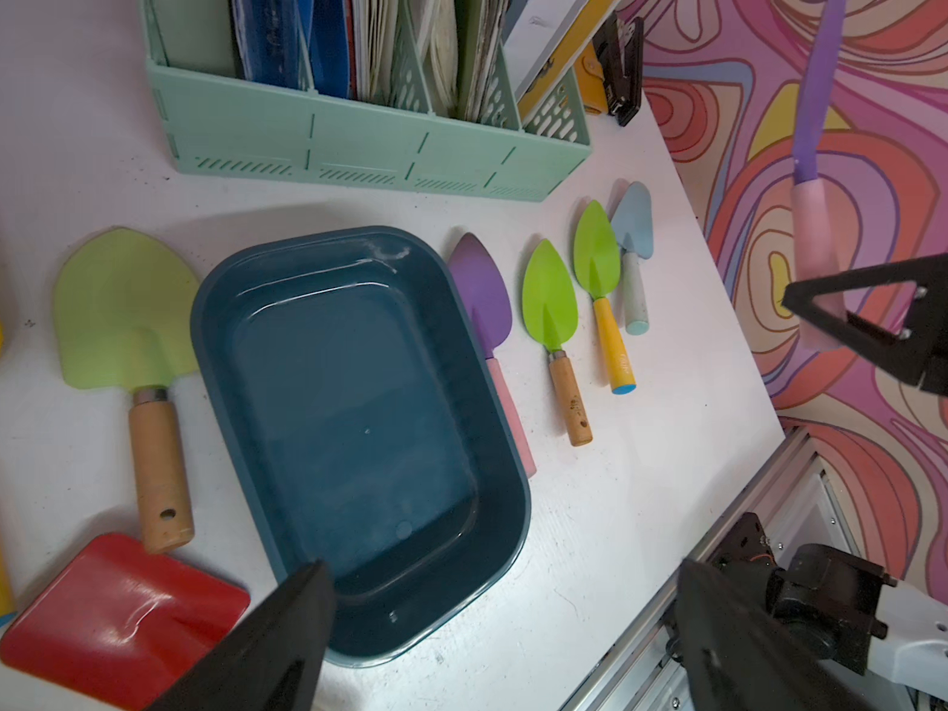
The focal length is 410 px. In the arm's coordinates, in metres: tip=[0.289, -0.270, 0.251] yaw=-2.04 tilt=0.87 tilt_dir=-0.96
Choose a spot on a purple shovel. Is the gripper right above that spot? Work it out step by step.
Purple shovel: at (477, 276)
Spot straight below the gripper: (342, 515)
Gap right in the picture ~ 0.099 m
Gap up in the picture ~ 0.195 m
Picture right, in the arm's axes = (cos(yaw), sin(yaw)) = (cos(-2.04), sin(-2.04)) = (-0.452, -0.892)
Picture up, in the arm's axes = (-sin(yaw), cos(yaw)) = (0.892, -0.452)
Move = gap right * picture right + gap up * picture up = 0.099 * (-0.452, -0.892) + 0.195 * (0.892, -0.452) = (0.129, -0.176) m
New position = tip + move = (0.289, -0.270) + (0.129, -0.176) = (0.418, -0.446) m
Distance to move = sqrt(0.129**2 + (-0.176)**2) = 0.218 m
Lined up (within 0.02 m)? 0.218 >= 0.02, so no
